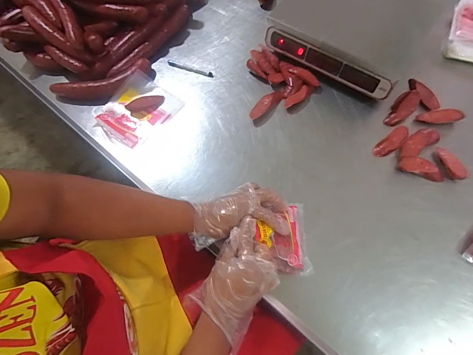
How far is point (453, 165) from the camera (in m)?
0.620
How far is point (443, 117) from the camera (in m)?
0.670
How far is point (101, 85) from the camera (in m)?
0.721
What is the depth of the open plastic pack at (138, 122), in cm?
71.9
